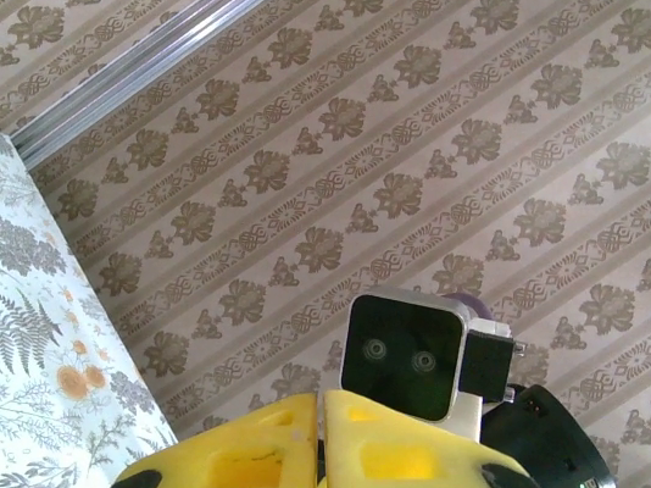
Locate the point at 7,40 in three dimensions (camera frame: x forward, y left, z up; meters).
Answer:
(0.580, 0.401, 0.256)

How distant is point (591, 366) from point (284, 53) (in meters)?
0.618

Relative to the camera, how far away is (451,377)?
168 mm

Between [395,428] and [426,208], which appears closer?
[395,428]

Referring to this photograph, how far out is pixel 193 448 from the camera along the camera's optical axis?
0.073 meters

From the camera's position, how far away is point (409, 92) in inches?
27.40

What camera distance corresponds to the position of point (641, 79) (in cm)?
66.2

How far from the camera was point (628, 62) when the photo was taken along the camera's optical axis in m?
0.666

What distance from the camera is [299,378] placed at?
0.661 meters

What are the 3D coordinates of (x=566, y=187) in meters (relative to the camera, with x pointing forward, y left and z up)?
(0.657, -0.330, 0.078)

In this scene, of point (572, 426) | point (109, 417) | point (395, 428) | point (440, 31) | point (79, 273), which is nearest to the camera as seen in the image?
point (395, 428)

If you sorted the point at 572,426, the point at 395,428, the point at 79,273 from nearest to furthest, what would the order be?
1. the point at 395,428
2. the point at 572,426
3. the point at 79,273

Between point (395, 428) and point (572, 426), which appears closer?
point (395, 428)

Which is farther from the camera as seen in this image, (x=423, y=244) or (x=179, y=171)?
(x=179, y=171)

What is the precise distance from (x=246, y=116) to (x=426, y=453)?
27.43 inches

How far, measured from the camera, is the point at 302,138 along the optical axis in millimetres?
704

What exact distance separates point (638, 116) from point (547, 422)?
23.60 inches

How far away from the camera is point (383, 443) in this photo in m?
0.071

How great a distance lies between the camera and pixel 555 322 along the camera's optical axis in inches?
25.09

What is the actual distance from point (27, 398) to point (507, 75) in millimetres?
708

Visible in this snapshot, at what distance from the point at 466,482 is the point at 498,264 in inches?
24.74

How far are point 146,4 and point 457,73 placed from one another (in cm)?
45.7

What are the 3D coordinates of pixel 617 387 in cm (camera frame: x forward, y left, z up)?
(62.0, -37.7, -18.5)
